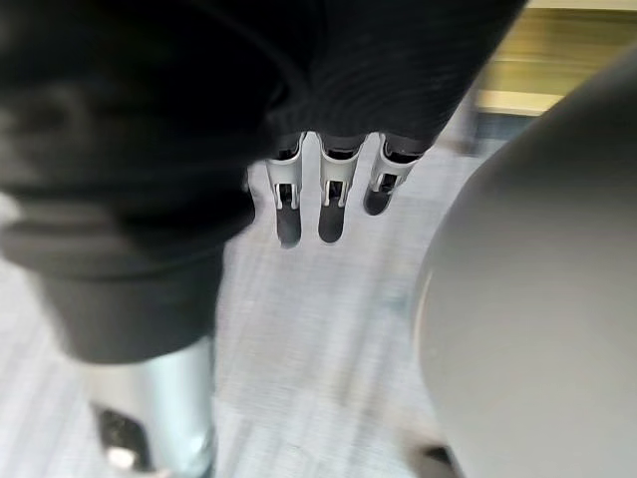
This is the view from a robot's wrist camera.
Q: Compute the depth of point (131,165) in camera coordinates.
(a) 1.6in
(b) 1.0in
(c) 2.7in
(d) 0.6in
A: (a)
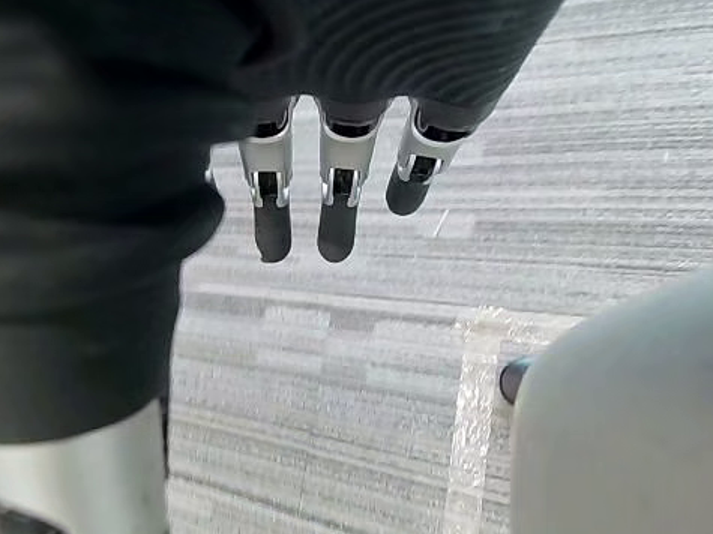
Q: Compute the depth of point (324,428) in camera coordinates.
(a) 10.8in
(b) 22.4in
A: (b)
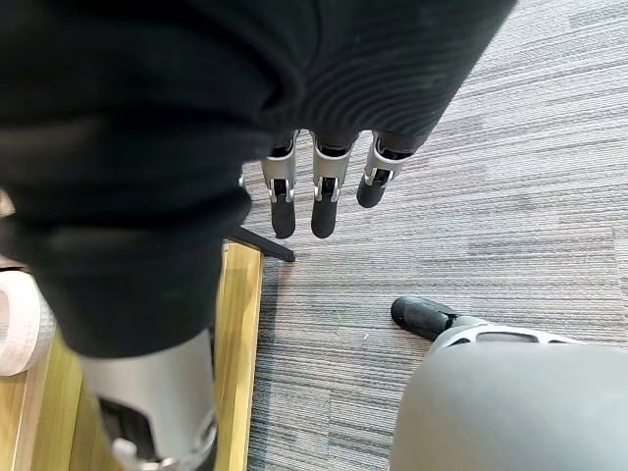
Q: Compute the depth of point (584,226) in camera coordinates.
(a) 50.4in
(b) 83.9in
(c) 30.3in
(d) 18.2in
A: (d)
